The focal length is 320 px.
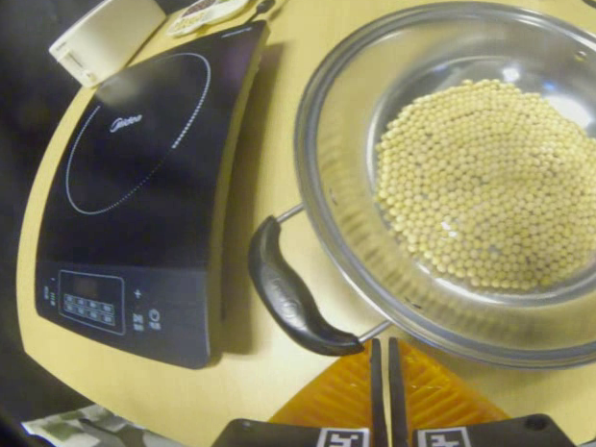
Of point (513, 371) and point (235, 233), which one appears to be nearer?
point (513, 371)

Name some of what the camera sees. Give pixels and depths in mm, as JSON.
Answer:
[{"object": "pot", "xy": [504, 178], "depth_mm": 176}]

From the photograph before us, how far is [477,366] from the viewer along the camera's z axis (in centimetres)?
15.8

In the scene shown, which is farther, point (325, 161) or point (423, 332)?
point (325, 161)

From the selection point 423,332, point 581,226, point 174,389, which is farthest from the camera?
point 174,389

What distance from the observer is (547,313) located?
0.432ft

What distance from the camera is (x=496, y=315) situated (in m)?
0.142

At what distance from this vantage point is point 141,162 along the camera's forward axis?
230 mm

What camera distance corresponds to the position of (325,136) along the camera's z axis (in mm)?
178

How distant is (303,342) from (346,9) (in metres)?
0.419

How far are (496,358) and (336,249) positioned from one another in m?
0.097

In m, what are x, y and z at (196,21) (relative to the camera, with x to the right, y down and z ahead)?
(-0.199, -0.363, 0.387)

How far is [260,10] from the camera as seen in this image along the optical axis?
1.050ft

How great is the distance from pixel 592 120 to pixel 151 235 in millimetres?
362

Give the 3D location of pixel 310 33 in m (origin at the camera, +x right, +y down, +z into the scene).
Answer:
(-0.003, -0.256, 0.306)

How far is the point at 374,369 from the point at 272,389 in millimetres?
127

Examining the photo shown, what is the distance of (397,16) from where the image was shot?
18.0 centimetres

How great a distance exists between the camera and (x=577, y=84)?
0.152 meters
